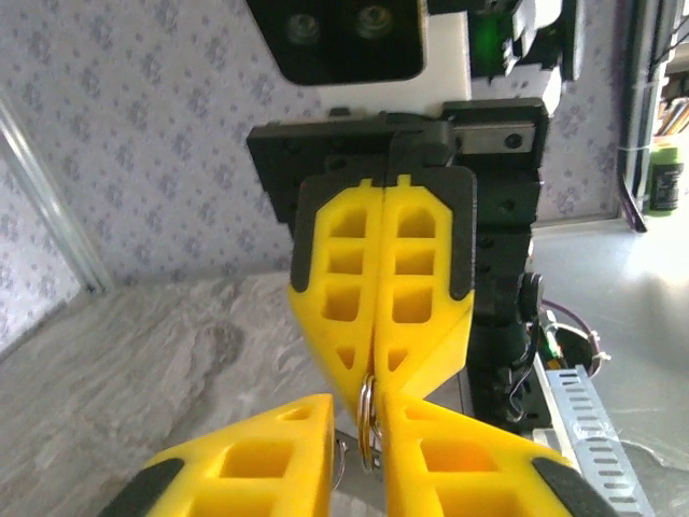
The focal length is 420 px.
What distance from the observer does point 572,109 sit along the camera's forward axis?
0.628 m

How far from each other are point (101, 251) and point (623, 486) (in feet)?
3.080

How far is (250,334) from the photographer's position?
23.83 inches

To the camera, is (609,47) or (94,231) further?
(94,231)

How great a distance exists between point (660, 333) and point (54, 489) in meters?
0.670

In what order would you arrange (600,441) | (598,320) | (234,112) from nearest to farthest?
1. (600,441)
2. (598,320)
3. (234,112)

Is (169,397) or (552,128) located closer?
(169,397)

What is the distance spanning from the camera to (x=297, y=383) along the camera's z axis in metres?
0.503

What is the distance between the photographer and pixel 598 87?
0.608 meters

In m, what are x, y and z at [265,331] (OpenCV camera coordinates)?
(-0.121, 0.103, 0.606)

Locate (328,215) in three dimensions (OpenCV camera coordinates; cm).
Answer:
(-0.6, -1.3, 12.5)

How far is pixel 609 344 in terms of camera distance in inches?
18.13

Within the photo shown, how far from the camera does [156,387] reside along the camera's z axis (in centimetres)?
54.7

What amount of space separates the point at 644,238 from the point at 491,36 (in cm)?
54.1

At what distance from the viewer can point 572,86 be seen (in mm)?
612

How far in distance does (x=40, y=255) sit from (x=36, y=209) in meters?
0.089

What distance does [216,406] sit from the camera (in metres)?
0.495
